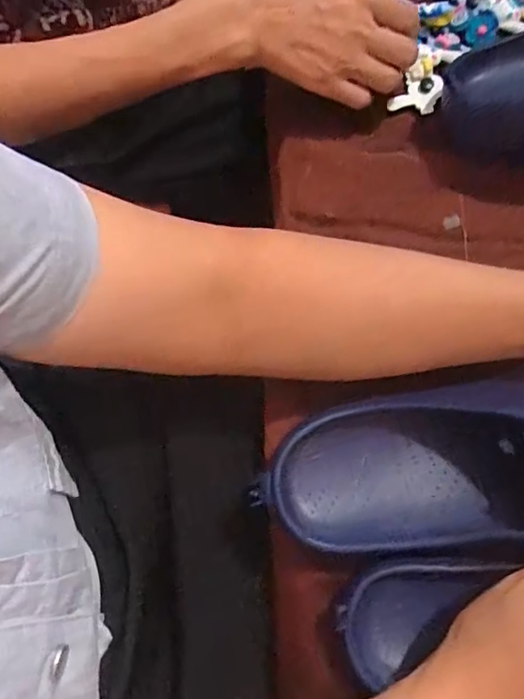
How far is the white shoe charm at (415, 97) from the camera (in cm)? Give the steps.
Opposite edges: (389, 98), (440, 98)
Actual size ≈ 3.9 cm
Size in pixels = 440 - 389 = 51 px
Focal length ≈ 560 px
Distance from the camera = focal length * actual size / size in pixels = 560 * 3.9 / 51 = 42.8 cm
